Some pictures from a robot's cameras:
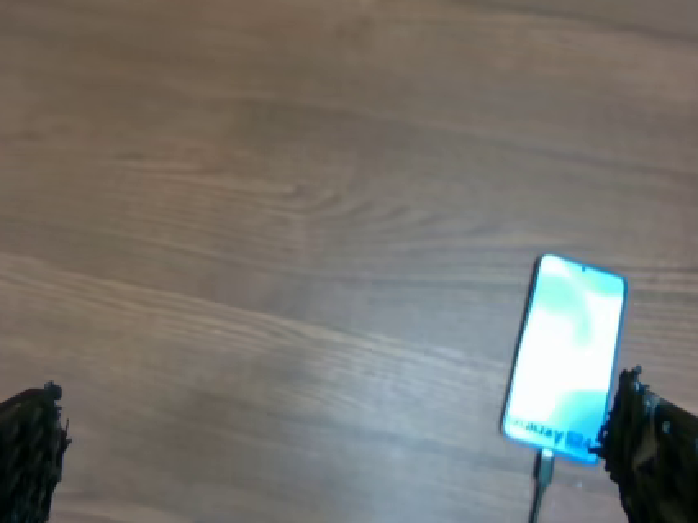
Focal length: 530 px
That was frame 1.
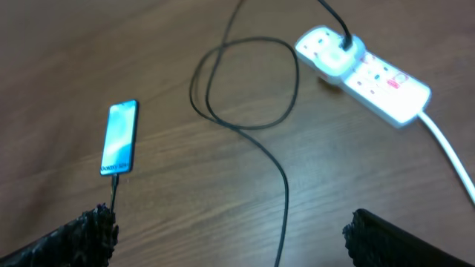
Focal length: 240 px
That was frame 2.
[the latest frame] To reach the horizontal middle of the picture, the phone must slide right.
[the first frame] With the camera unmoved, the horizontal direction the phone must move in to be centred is left.
